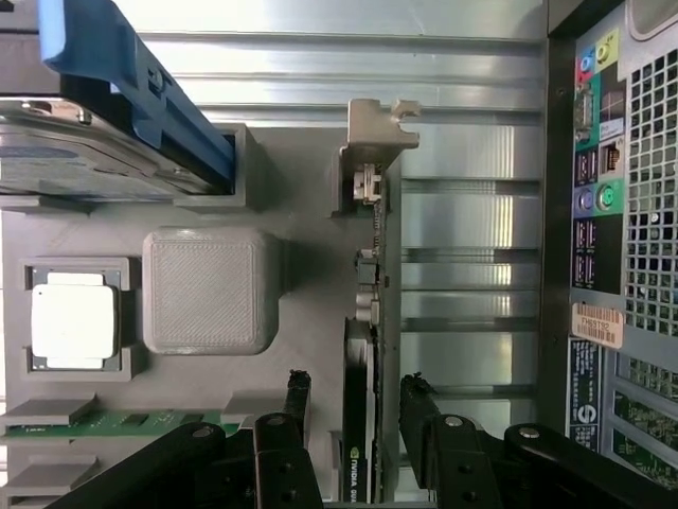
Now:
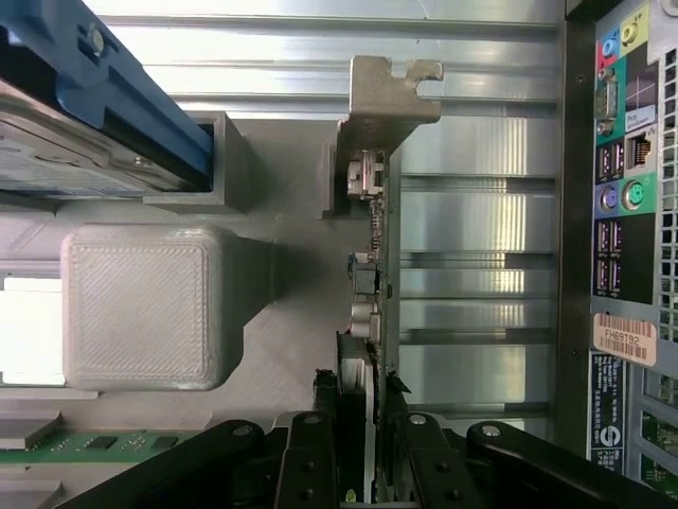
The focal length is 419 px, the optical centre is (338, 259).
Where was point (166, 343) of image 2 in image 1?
[225, 317]
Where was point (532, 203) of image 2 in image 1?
[518, 203]
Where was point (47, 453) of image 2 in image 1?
[88, 428]
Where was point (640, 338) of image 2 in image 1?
[610, 325]
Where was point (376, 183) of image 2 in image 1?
[375, 192]
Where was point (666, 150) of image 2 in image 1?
[632, 158]
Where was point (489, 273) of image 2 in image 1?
[479, 267]
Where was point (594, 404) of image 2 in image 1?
[573, 385]
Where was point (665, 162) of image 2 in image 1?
[631, 169]
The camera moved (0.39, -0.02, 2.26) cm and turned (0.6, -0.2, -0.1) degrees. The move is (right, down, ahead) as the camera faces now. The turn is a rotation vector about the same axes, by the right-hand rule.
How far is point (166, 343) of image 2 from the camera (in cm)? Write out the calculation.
In image 1: (225, 317)
Lens distortion: small
Without the rotation = (225, 317) rotated by (-0.6, 0.2, 0.1) degrees = (226, 321)
Parallax in x = 226 - 166 = 60 px
Pixels from centre = 226 - 338 = -112 px
Depth = (focal length × move right - pixels from centre × move ahead) / parallax = (419 × 0.39 - (-112) × 2.26) / 60 = (163.41 - (-253.12)) / 60 = 416.53 / 60 = 6.9 cm
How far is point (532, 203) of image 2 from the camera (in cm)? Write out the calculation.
In image 1: (518, 203)
Lens distortion: small
Without the rotation = (518, 203) rotated by (-0.6, 0.2, 0.1) degrees = (520, 208)
Parallax in x = 520 - 532 = -12 px
Pixels from centre = 520 - 338 = 182 px
Depth = (focal length × move right - pixels from centre × move ahead) / parallax = (419 × 0.39 - 182 × 2.26) / (-12) = (163.41 - 411.32) / (-12) = -247.91 / (-12) = 20.7 cm
